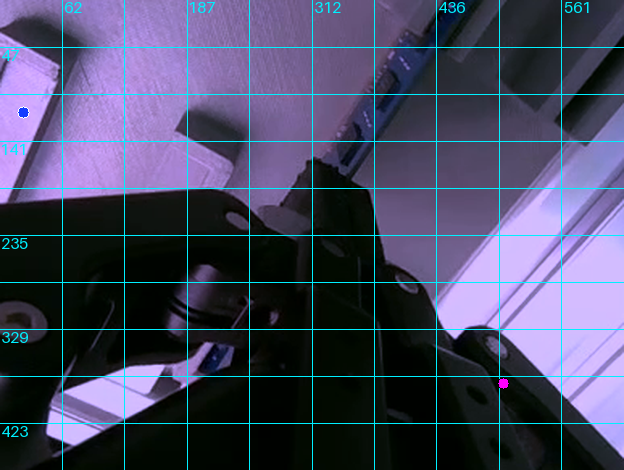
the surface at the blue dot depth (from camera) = 15.6 centimetres
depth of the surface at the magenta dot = 11.6 centimetres
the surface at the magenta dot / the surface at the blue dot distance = 12.7 centimetres
